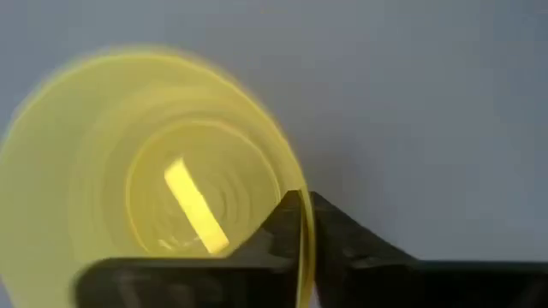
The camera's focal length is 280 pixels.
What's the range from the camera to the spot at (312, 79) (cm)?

The camera is 13.6 centimetres from the spot at (312, 79).

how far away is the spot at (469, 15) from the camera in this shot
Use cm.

About 12.4 centimetres from the camera.

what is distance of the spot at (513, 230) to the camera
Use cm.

It's roughly 12.0 centimetres from the lens.

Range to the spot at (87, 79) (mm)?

Close to 129 millimetres.

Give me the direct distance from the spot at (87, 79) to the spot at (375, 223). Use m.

Estimated: 0.151 metres.

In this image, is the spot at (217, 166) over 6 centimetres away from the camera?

Yes

